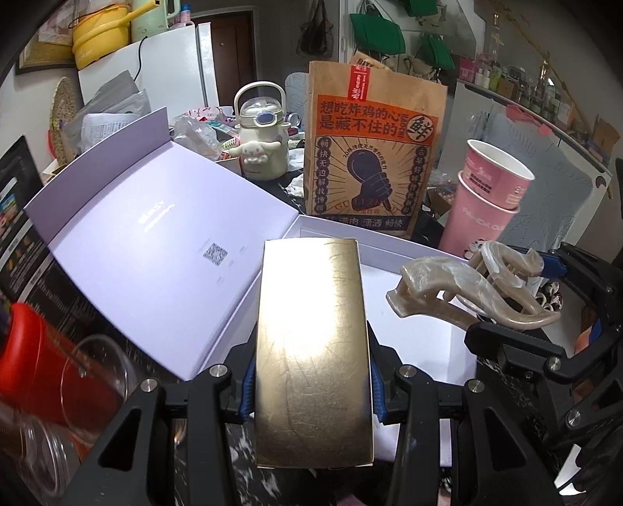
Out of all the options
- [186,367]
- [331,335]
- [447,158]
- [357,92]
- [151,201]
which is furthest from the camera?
[447,158]

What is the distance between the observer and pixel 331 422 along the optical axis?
7.2cm

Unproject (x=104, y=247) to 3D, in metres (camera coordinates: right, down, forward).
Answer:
(-0.199, -0.016, 0.167)

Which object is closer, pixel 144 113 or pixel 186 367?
pixel 186 367

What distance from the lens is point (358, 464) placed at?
0.206 feet

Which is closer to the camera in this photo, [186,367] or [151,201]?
[186,367]

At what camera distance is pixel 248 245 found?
235 millimetres

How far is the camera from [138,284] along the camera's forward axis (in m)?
0.17

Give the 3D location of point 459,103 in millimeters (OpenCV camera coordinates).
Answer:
(979, -1049, 1077)

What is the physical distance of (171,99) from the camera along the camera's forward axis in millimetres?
585

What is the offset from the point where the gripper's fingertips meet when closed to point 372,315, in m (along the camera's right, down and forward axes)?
(0.069, 0.024, 0.126)

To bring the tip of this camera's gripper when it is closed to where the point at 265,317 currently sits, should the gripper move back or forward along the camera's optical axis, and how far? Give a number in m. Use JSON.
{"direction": "back", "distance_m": 0.038}

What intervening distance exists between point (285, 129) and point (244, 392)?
1.406ft

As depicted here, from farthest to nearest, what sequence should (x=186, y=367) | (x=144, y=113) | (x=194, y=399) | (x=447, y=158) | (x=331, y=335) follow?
(x=447, y=158)
(x=144, y=113)
(x=186, y=367)
(x=331, y=335)
(x=194, y=399)

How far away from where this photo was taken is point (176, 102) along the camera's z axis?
0.60 metres

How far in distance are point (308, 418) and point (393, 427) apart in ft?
0.53

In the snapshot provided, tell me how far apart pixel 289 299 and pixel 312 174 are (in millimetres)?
194

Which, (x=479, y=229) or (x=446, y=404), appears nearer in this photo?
(x=446, y=404)

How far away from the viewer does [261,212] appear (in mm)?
262

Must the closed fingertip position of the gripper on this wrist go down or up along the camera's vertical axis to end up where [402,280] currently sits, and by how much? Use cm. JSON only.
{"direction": "up", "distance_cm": 2.7}

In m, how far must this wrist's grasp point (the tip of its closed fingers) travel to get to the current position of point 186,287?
0.12

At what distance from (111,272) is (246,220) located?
0.497ft

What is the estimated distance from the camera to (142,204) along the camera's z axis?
0.20m

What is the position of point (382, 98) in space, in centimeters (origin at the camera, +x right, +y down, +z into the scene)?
(7.2, -16.6, 19.0)

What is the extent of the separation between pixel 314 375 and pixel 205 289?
149 millimetres

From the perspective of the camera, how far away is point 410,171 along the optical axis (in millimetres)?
253

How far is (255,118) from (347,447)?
430 millimetres
